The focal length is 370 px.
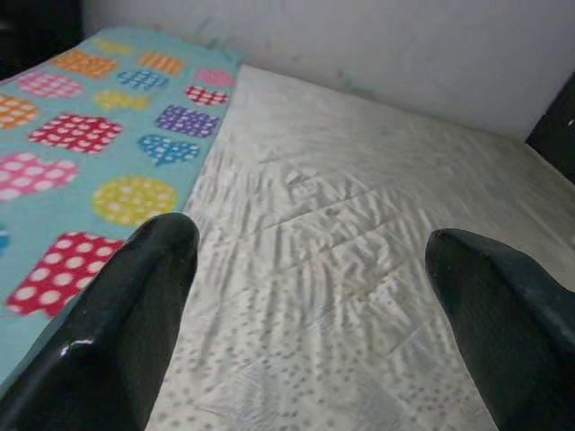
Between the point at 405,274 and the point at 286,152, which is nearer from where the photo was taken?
the point at 405,274

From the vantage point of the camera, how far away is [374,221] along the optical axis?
74.6 centimetres

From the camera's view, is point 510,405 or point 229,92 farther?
point 229,92

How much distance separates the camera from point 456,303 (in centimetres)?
8.7

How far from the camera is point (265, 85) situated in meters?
1.218

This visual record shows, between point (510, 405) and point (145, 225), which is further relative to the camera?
point (145, 225)

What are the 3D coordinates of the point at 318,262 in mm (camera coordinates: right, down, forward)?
(43, 79, 605)

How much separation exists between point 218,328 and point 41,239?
0.273 metres

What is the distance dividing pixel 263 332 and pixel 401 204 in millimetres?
494

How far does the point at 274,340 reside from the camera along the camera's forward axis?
46.8cm

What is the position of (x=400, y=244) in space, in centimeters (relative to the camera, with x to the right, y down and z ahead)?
(20.8, 5.7, 70.7)

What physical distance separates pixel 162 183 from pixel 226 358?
0.356 m

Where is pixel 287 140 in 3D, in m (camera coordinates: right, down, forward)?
(-0.014, -0.190, 0.935)

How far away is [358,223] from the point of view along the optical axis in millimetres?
728

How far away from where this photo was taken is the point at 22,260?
1.509 ft

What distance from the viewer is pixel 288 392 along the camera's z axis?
1.373 ft

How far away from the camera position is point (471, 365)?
0.081 metres

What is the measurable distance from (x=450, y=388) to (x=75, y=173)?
2.173 ft

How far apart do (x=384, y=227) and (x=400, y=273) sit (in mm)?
126

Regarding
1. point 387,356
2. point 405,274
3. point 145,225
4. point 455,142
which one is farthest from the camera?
point 455,142

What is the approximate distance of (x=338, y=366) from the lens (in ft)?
1.513

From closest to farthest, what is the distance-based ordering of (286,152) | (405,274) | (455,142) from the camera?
1. (405,274)
2. (286,152)
3. (455,142)

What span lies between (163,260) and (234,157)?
29.33 inches
